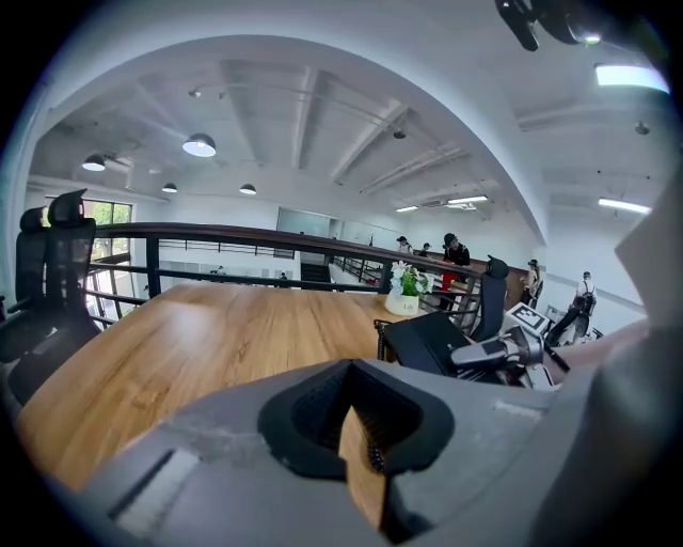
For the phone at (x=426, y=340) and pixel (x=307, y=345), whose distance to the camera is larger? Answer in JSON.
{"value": "pixel (x=307, y=345)"}

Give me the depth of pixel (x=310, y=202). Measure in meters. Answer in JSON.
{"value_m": 5.154}

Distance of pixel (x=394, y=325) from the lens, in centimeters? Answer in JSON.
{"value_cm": 25.2}

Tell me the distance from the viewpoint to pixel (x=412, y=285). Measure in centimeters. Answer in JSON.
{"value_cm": 54.0}

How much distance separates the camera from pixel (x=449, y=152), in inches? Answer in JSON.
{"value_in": 89.6}

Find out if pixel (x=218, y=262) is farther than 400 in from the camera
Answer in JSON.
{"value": false}

